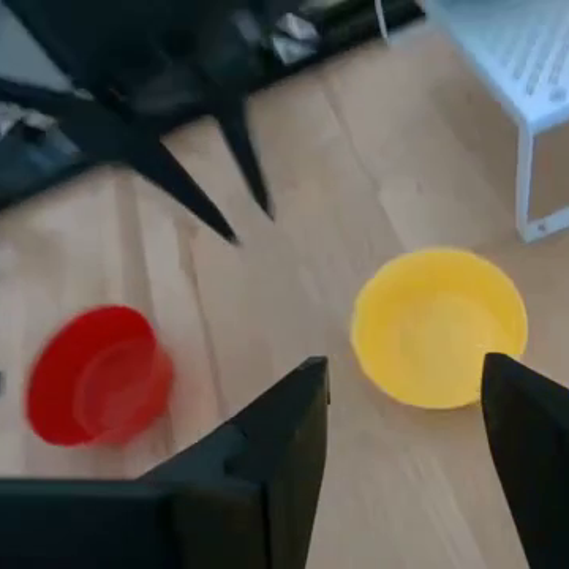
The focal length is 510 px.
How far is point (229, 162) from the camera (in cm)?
54.9
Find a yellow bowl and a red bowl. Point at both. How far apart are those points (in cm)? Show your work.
Yellow bowl: at (438, 313), depth ~ 39.5 cm
Red bowl: at (101, 376), depth ~ 45.0 cm
Gap across the image ~ 29.4 cm
Depth gap = 45.0 - 39.5 = 5.5 cm
Straight-line distance = sqrt(gap across the image**2 + depth gap**2) = sqrt(29.4**2 + 5.5**2) = 29.9 cm
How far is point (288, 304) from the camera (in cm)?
44.3
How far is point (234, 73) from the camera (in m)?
0.22
